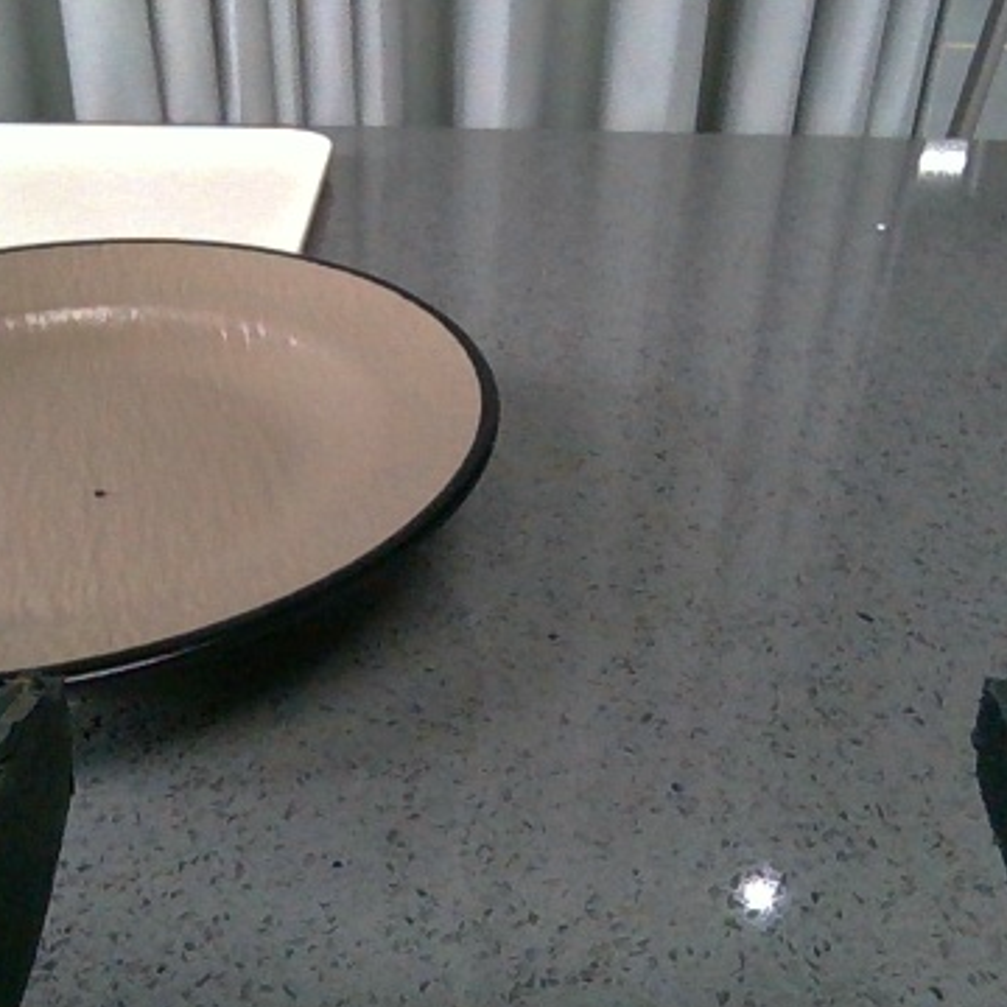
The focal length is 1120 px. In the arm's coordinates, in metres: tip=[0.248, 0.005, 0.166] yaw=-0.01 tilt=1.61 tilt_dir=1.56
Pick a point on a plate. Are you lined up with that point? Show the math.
Plate: at (76, 460)
Spot straight below the gripper: below the image
Gap right in the image ≈ -0.102 m
Gap up in the image ≈ 0.195 m
Image right, in the arm's axes = (cos(yaw), sin(yaw)) = (cos(-0.01), sin(-0.01)) = (1.000, -0.010)
Image up, in the arm's axes = (-sin(yaw), cos(yaw)) = (0.010, 1.000)
Move = gap right × image right + gap up × image up = -0.102 × (1.000, -0.010) + 0.195 × (0.010, 1.000) = (-0.100, 0.196) m
New position = tip + move = (0.248, 0.005) + (-0.100, 0.196) = (0.148, 0.201) m
Distance to move = √((-0.100)² + 0.196²) = 0.220 m
Lined up (within 0.02 m)? 0.220 ≥ 0.02, so no
